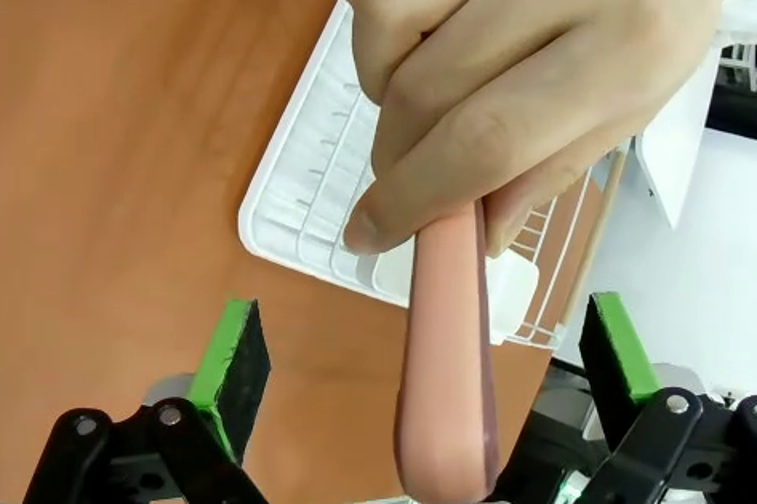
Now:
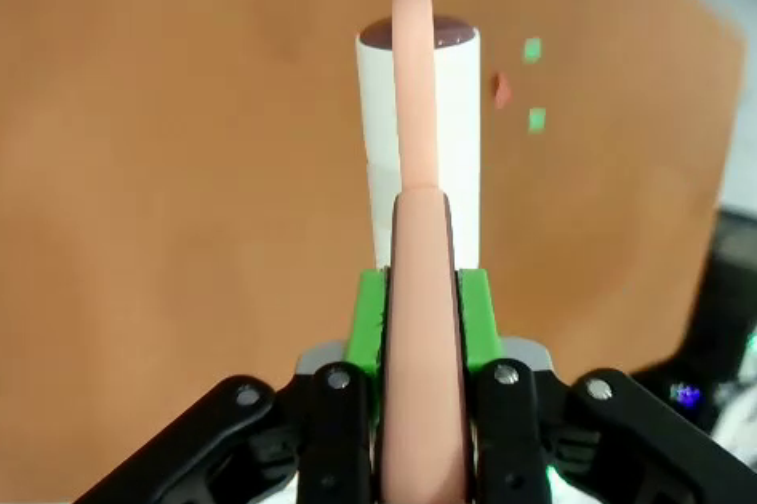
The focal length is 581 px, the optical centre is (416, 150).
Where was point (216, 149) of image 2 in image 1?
[186, 176]
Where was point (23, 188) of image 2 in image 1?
[10, 151]
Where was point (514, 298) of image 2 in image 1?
[382, 386]
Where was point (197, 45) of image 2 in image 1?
[198, 78]
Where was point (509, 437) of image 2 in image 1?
on the gripper
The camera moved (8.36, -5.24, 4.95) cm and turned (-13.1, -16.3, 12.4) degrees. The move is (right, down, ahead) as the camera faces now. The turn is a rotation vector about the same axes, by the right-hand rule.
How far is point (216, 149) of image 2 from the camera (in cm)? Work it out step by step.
Match in image 1: (186, 176)
Lens distortion: too large to triangulate
Estimated depth ~ 37.7 cm
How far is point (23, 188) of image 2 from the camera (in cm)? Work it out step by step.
Match in image 1: (10, 151)
Lens distortion: too large to triangulate
Estimated depth ~ 29.9 cm
